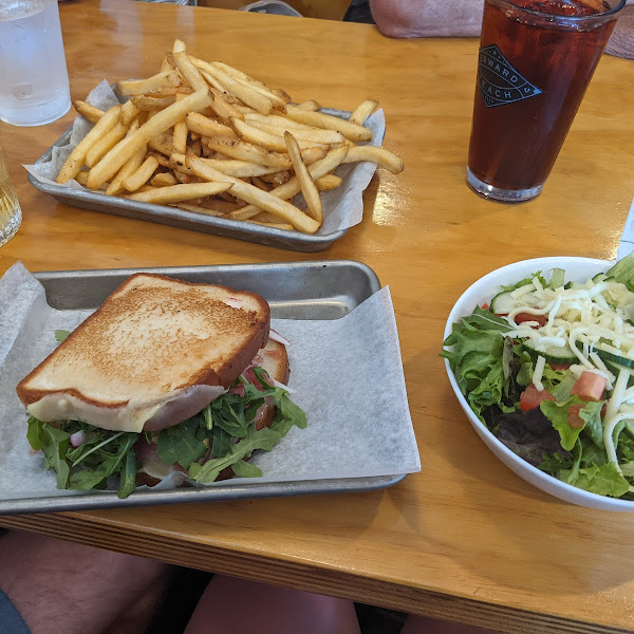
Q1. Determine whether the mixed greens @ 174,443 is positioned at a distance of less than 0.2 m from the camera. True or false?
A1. False

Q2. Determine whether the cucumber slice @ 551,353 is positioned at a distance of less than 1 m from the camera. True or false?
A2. True

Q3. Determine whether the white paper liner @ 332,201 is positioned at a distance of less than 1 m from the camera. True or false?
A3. True

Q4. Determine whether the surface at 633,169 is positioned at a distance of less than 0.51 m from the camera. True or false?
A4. False

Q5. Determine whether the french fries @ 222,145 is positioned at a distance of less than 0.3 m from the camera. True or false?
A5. False

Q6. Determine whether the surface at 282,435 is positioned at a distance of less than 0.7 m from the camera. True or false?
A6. True

